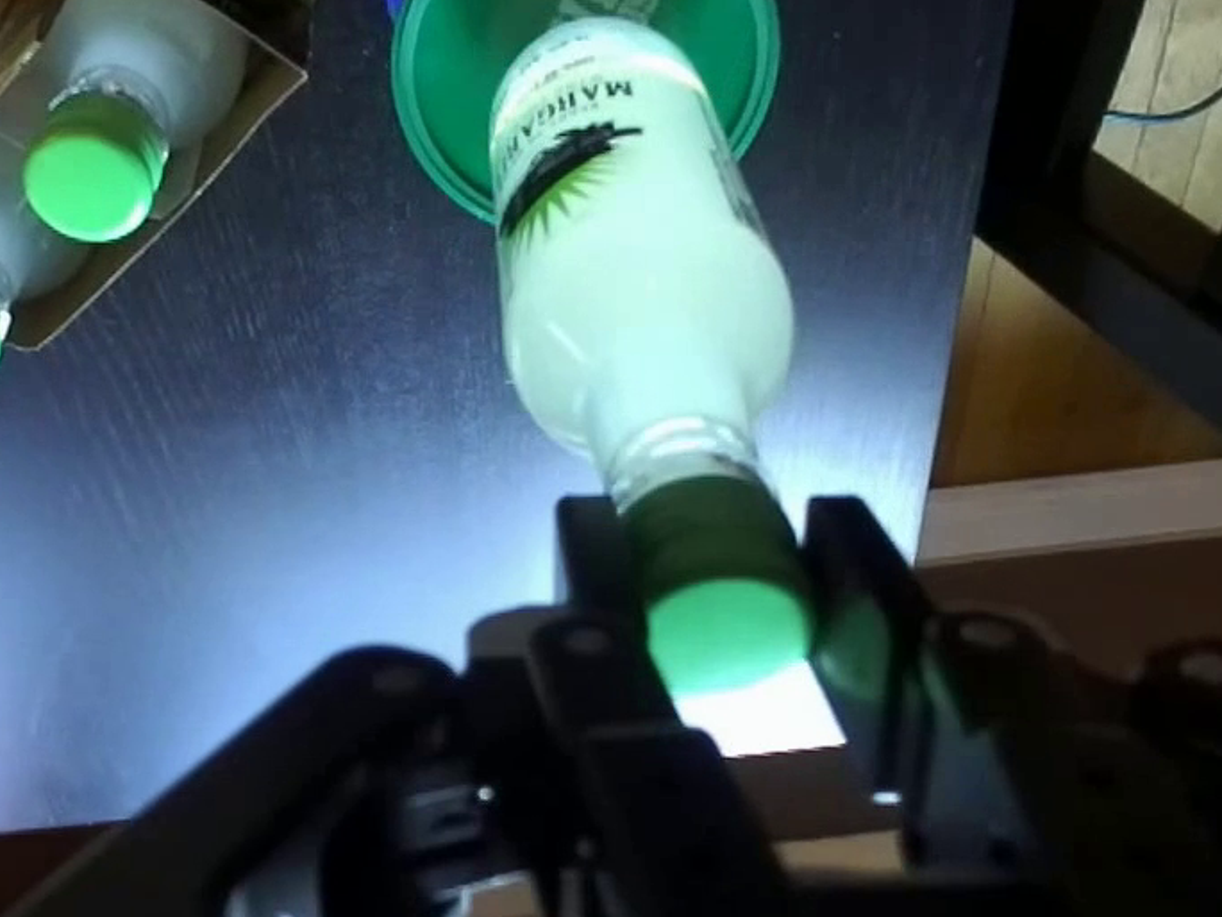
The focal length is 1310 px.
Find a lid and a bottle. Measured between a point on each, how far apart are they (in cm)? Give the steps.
Lid: at (452, 52), depth ≈ 29.2 cm
Bottle: at (642, 265), depth ≈ 20.1 cm
Difference in the image plane ≈ 6.7 cm
Depth difference = 29.2 - 20.1 = 9.1 cm
Distance = √(difference in the image plane² + depth difference²) = √(6.7² + 9.1²) = 11.3 cm
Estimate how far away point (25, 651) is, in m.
0.570
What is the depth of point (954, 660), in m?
0.126
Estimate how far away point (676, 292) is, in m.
0.198
